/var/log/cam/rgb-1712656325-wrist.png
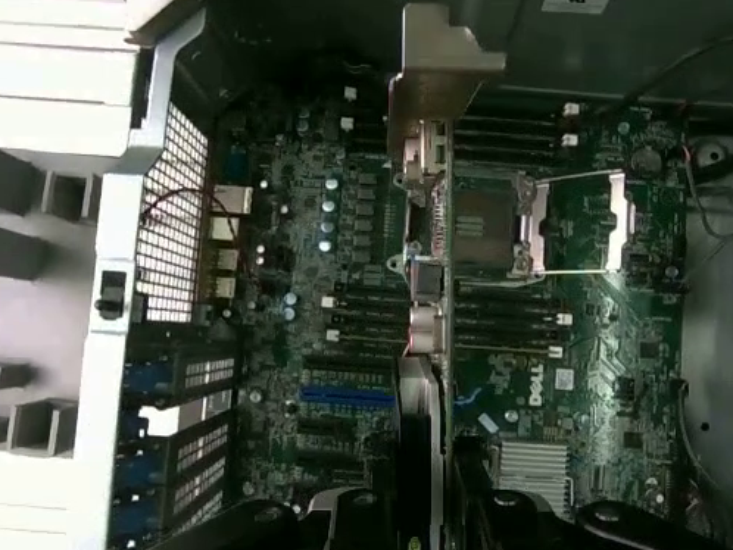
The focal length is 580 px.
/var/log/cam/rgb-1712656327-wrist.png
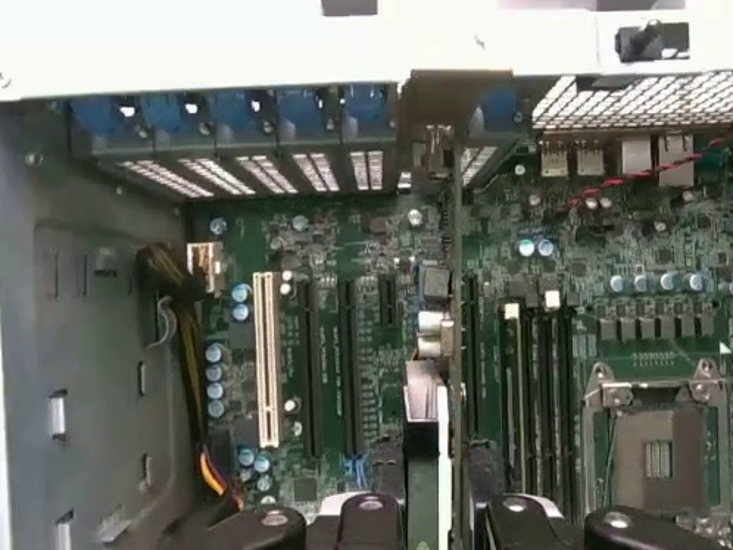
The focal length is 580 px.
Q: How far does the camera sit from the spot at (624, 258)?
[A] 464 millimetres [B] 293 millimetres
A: B
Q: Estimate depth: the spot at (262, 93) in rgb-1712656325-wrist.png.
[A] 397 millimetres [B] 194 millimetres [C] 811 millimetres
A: A
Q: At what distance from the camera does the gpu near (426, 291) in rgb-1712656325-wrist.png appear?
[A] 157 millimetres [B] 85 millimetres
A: A
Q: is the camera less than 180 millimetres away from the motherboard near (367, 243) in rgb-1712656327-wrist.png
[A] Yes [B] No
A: B
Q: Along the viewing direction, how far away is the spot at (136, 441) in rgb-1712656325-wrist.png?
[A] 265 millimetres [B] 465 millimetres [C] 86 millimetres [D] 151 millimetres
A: A
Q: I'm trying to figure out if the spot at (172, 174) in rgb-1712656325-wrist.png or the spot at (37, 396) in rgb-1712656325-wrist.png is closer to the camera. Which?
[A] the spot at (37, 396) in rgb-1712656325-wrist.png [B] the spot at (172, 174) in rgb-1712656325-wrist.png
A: B
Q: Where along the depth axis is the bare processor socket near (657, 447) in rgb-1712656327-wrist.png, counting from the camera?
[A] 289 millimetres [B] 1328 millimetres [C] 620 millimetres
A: A
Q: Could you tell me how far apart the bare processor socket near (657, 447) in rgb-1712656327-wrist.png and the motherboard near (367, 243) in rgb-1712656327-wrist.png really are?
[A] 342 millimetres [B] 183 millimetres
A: B
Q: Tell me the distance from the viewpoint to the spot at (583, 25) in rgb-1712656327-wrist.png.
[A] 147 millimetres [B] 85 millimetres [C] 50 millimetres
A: A
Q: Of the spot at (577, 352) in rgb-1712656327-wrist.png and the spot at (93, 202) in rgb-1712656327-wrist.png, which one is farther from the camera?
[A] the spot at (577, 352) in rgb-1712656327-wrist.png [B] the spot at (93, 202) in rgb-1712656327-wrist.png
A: A
